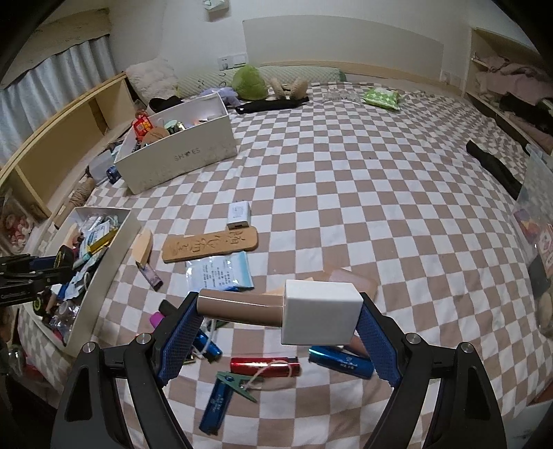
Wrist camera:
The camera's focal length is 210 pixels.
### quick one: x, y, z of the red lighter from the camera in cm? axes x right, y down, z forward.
[-1.8, 14.2, 21.2]

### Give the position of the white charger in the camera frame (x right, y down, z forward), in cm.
[-6.2, -3.5, 33.8]

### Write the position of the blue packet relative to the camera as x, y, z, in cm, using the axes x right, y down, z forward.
[-7.9, 4.7, 29.0]

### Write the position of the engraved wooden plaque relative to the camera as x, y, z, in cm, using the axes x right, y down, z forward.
[-10.8, 1.1, 32.8]

